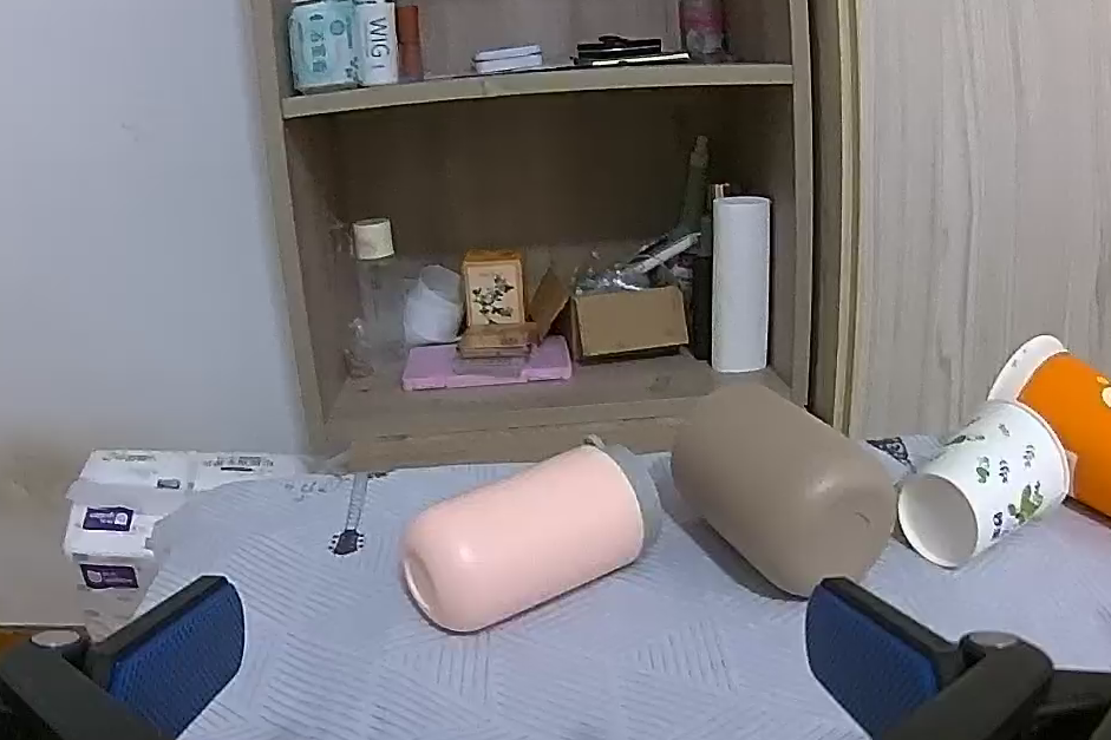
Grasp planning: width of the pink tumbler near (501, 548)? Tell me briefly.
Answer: It's about 5.9 cm across.
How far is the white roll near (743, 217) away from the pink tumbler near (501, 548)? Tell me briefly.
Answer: 57.9 cm or so.
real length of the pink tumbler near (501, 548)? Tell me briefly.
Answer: About 12.8 cm, I think.
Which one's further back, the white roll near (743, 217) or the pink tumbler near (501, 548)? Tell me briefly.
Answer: Looks like the white roll.
